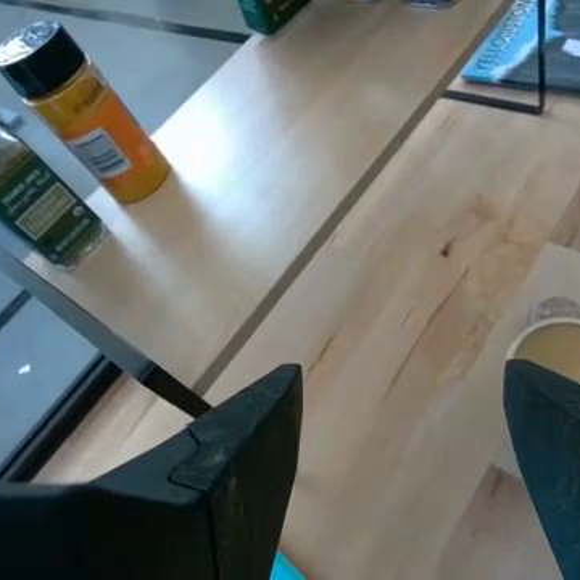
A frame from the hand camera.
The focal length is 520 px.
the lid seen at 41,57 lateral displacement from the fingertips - left by 18.5cm
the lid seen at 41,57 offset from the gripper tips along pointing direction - 22.2cm
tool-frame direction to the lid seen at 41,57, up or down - up
